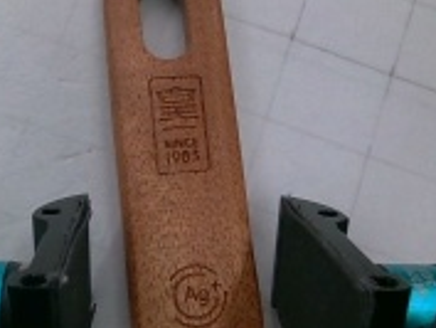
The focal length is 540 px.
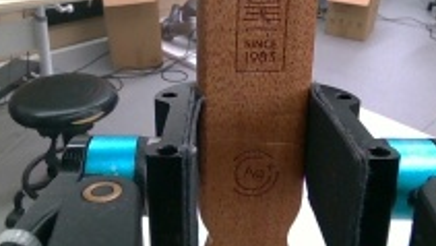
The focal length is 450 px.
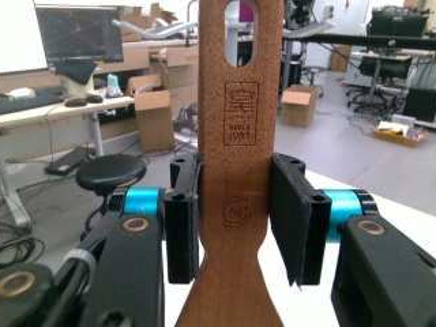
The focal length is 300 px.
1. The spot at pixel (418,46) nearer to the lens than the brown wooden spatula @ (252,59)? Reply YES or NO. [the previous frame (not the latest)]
NO
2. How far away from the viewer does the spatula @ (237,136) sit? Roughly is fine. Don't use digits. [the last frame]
Ninety-four millimetres
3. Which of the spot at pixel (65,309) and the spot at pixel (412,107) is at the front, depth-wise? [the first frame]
The spot at pixel (65,309)
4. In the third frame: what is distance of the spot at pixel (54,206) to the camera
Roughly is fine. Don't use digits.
One thousand seven hundred ninety-three millimetres
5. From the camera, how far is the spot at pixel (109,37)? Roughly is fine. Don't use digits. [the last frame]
One thousand eight hundred seven millimetres
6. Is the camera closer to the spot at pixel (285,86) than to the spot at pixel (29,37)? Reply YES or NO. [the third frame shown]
NO
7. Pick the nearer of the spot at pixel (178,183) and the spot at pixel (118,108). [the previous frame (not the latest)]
The spot at pixel (178,183)
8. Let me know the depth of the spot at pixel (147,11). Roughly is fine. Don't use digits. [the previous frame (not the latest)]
Two thousand three hundred forty millimetres
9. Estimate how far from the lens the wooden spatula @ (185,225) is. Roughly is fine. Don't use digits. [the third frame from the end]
Ninety-one millimetres
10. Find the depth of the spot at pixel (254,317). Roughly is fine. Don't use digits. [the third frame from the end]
Ninety millimetres
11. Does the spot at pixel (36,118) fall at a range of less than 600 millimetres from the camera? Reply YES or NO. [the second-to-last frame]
NO
